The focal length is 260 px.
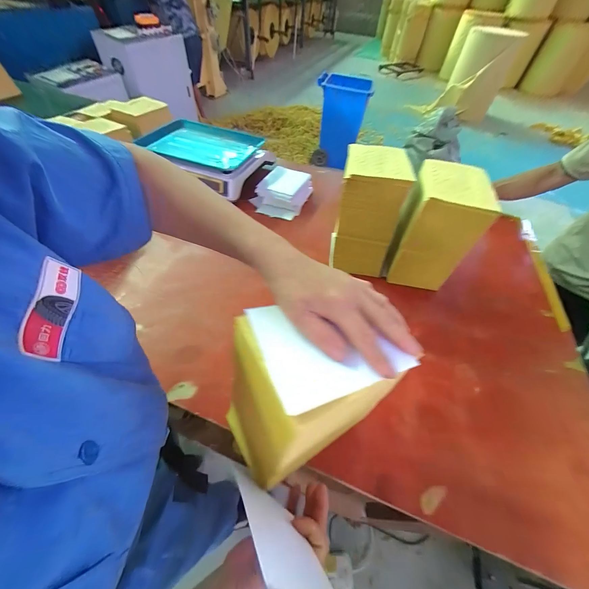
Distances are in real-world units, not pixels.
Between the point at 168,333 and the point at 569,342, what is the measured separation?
813 mm

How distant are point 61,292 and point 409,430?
466 mm

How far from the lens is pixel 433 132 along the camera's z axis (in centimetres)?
216.3

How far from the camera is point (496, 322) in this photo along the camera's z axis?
0.562 metres

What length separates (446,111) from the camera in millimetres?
2149

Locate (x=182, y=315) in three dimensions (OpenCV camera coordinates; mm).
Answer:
(-229, 43, 528)

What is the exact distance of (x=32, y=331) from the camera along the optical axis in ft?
0.597

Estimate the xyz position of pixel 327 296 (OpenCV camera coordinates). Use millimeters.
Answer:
(31, 2, 243)

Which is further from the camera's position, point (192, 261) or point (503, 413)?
point (192, 261)

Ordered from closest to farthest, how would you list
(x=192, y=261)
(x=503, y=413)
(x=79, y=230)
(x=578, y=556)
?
(x=79, y=230)
(x=578, y=556)
(x=503, y=413)
(x=192, y=261)

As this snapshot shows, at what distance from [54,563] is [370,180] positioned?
565 mm

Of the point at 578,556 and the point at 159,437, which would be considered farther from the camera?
the point at 578,556

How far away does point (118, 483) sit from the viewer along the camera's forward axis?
20.9 cm

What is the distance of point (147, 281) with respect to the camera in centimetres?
56.5

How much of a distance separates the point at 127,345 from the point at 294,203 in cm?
59.4

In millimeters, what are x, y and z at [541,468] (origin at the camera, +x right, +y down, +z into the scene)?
(366, 258, 382)

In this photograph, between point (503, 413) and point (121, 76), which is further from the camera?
point (121, 76)

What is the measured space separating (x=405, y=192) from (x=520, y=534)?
0.515 m

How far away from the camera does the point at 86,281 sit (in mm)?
222

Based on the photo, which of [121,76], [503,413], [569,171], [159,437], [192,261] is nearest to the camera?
[159,437]

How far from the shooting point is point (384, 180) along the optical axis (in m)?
0.460

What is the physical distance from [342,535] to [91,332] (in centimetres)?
123.1

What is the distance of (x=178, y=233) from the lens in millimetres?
321
